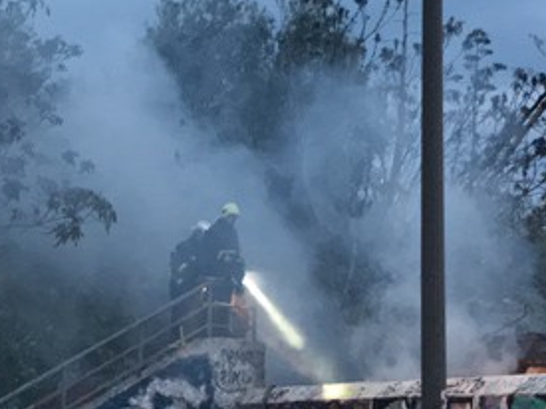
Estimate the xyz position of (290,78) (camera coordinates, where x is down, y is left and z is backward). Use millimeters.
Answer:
(-2499, -343, -25744)

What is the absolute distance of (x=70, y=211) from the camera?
66.3ft

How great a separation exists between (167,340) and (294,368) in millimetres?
2907

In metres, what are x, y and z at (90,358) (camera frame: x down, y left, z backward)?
(2.68, 3.18, -22.00)

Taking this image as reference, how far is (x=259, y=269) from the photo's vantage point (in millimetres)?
24016

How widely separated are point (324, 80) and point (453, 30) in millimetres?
2839

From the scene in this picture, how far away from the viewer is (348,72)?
25598 mm

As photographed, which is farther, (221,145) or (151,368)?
(221,145)

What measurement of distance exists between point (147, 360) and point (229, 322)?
1521mm

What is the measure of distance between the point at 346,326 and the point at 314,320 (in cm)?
60

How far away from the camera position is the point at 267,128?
25.6 meters

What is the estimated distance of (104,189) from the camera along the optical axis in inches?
960

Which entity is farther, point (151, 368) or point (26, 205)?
point (26, 205)

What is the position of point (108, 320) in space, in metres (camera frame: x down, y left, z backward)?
(2.07, 2.94, -22.62)

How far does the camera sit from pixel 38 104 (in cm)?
2076

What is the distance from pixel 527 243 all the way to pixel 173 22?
867 cm

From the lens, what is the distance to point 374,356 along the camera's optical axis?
22762 millimetres

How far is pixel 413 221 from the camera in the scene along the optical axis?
24709 mm

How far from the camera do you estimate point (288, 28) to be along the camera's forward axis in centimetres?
2606

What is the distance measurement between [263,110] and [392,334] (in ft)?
18.4
